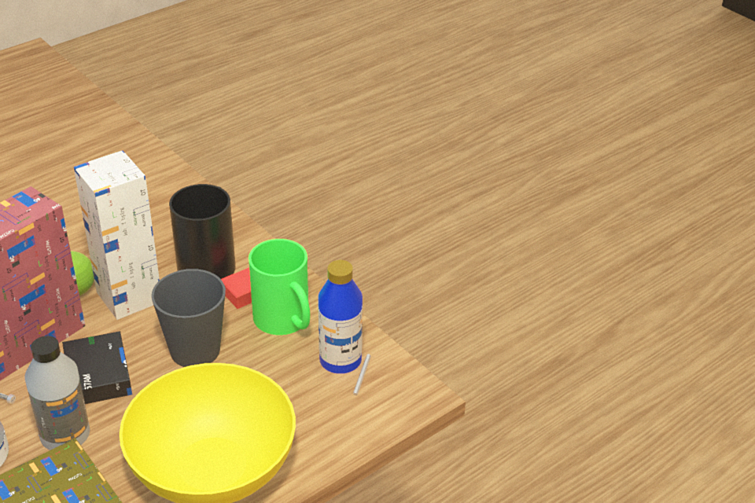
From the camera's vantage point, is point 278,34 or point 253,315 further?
point 278,34

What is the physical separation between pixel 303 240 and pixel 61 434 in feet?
5.401

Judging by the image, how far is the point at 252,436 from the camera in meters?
1.354

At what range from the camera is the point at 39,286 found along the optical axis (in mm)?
1410

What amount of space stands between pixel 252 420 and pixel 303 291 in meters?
0.177

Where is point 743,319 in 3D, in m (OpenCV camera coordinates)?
(0.869, 0.161, 2.740)

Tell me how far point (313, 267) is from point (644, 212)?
89.9 cm

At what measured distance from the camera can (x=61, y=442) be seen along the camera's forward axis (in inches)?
52.46

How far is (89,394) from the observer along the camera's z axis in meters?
1.392

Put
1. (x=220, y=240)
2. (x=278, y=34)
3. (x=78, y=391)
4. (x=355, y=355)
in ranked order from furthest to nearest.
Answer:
(x=278, y=34), (x=220, y=240), (x=355, y=355), (x=78, y=391)

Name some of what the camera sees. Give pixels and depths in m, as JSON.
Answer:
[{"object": "mug", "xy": [203, 234], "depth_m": 1.513}, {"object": "box", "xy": [118, 232], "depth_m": 1.437}]

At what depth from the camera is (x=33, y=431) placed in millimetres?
1366

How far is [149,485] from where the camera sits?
1.231 m

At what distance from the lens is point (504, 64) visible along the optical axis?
3.639 meters

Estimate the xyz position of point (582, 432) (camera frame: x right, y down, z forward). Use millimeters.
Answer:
(436, 386, 2456)

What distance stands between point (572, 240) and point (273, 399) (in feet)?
5.723

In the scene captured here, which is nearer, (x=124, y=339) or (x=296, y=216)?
(x=124, y=339)

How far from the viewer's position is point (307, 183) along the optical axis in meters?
3.132
